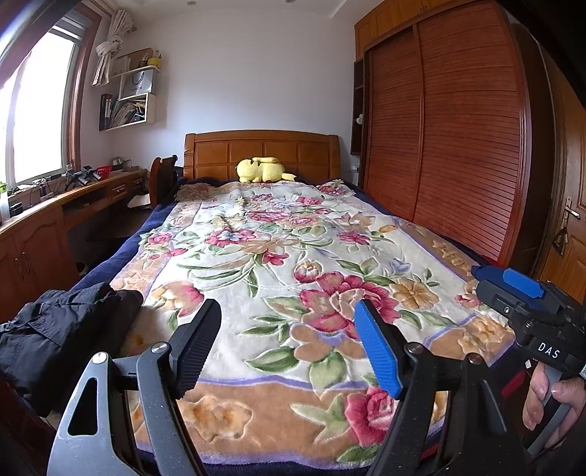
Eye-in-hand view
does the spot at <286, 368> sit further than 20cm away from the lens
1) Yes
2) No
1
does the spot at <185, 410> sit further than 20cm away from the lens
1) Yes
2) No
1
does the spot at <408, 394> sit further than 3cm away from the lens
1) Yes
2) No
1
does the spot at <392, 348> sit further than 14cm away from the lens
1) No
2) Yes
1
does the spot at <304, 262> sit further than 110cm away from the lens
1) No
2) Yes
1
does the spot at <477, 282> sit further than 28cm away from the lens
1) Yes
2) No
1
